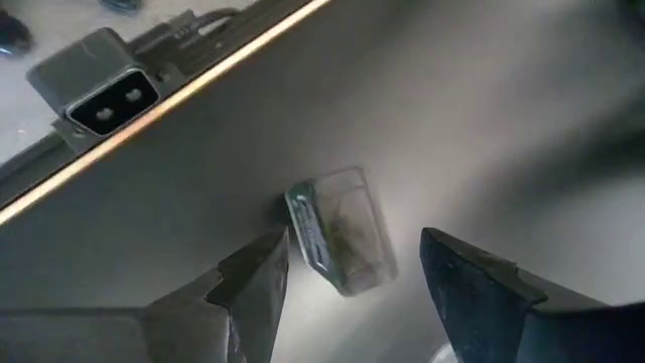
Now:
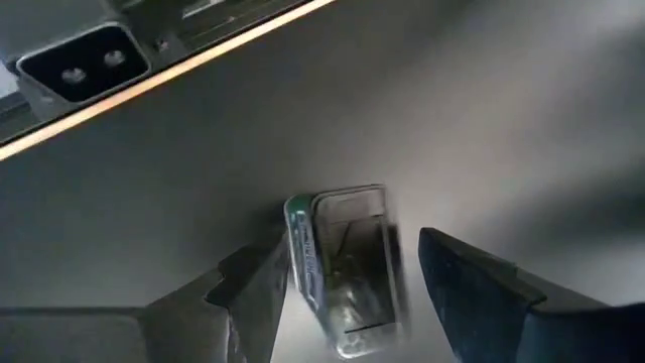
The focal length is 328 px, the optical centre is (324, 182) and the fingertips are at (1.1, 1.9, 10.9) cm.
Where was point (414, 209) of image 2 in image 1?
[391, 182]
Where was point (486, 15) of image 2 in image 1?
[432, 12]
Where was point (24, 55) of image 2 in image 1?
[71, 105]
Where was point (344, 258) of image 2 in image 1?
[339, 224]
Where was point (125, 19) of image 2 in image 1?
[142, 64]
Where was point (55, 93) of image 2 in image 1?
[91, 130]
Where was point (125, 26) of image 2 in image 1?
[142, 70]
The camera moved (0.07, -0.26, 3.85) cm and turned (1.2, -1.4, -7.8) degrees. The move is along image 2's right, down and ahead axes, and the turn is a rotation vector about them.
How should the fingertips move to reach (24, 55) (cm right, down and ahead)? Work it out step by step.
Match in image 1: (71, 105)
Lens distortion: small
With the camera's turn undone = (71, 105) rotated by (-1.2, 1.4, 7.8) degrees = (97, 81)
Disparity in x = 97 − 24 = 73 px
Pixels from centre = 97 − 324 = -227 px
Depth = (focal length × move right − pixels from centre × move ahead) / disparity = (328 × 0.07 − (-227) × 3.85) / 73 = (22.96 − (-873.95)) / 73 = 896.91 / 73 = 12.3 cm
Right of the camera ≈ -11.4 cm
Down from the camera ≈ -4.8 cm
Offset = (right, down, depth) − fingertips = (-11.4, -4.8, 12.3) − (1.1, 1.9, 10.9) = (-12.5, -6.7, 1.4) cm
Between the fingers? no
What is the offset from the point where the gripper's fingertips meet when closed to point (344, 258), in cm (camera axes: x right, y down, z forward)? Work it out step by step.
Match in image 1: (339, 224)
Lens distortion: small
With the camera's turn undone = (339, 224) rotated by (-1.2, 1.4, 7.8) degrees = (341, 233)
Disparity in y = 233 − 258 = -25 px
Pixels from centre = 233 − 182 = 51 px
Depth = (focal length × move down − pixels from centre × move ahead) / disparity = (328 × (-0.26) − 51 × 3.85) / (-25) = (-85.28 − 196.35) / (-25) = -281.63 / (-25) = 11.3 cm
Right of the camera = (x − centre x) × depth / focal length = (344 − 324) × 11.3 / 328 = 0.7 cm
Down from the camera = (y − centre y) × depth / focal length = (258 − 182) × 11.3 / 328 = 2.6 cm
Offset = (right, down, depth) − fingertips = (0.7, 2.6, 11.3) − (1.1, 1.9, 10.9) = (-0.4, 0.7, 0.4) cm
Between the fingers? yes
